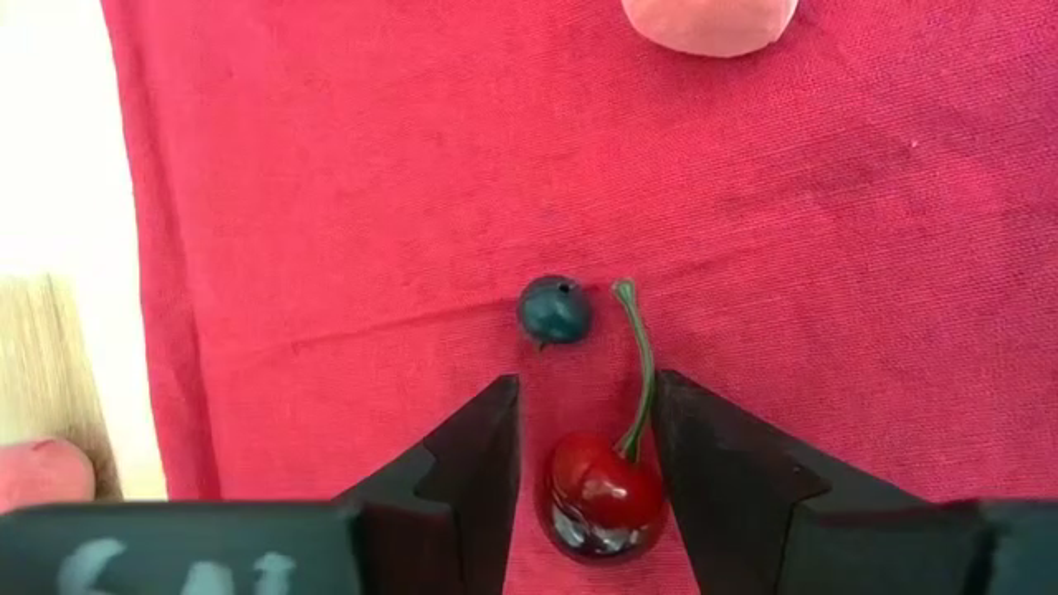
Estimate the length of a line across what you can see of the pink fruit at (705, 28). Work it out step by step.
True span ≈ 2.6 cm
Endpoints: (635, 28), (784, 28)
Apparent span = 784 - 635 = 149 px
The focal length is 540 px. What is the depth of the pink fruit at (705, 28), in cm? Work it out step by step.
Depth = focal length · true span / apparent span = 540 · 2.6 / 149 = 9.4 cm
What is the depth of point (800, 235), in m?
0.100
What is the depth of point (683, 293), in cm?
10.6
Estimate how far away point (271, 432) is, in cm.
13.5
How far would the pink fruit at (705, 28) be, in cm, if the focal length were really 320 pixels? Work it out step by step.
Depth = focal length · true span / apparent span = 320 · 2.6 / 149 = 5.6 cm
